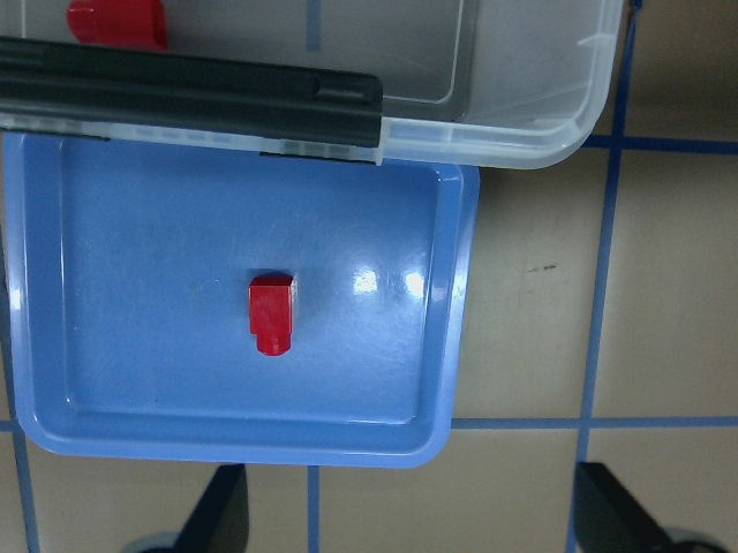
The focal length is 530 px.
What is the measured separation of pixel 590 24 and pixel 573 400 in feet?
1.06

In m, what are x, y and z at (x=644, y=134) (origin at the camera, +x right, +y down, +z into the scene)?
(0.213, -0.112, 0.420)

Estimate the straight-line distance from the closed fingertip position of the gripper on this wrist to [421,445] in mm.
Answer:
282

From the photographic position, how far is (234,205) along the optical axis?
1.335 feet

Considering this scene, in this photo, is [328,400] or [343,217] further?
[328,400]

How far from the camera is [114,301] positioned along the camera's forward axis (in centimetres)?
41.4

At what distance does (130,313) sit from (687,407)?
0.48 metres

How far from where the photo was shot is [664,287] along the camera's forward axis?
0.45 meters

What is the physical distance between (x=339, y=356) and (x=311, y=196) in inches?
5.19

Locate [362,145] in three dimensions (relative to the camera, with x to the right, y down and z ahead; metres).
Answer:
(-0.005, -0.058, 0.238)

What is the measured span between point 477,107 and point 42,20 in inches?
12.33

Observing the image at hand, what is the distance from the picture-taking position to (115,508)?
451mm

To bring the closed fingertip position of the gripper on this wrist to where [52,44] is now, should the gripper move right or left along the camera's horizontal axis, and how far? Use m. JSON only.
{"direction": "left", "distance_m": 0.150}

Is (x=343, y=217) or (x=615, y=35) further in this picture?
(x=343, y=217)

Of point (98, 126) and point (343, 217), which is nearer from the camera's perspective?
point (98, 126)

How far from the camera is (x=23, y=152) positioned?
370mm

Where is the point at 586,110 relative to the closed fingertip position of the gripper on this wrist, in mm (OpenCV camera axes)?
(84, -134, 81)

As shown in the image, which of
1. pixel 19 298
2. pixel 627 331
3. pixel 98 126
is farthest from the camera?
pixel 627 331

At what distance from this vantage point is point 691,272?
447 millimetres

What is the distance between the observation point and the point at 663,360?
1.512 feet

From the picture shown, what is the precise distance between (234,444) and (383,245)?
0.20 m

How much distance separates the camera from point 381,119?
0.766 feet

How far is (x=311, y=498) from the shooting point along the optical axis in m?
0.46

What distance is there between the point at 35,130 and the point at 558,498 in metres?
0.48

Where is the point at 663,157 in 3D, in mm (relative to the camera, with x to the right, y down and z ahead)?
(231, -95, 425)

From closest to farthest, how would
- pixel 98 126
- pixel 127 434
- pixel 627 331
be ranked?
pixel 98 126
pixel 127 434
pixel 627 331

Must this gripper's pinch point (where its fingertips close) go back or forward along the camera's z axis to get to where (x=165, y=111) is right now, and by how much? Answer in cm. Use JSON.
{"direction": "forward", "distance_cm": 6.7}
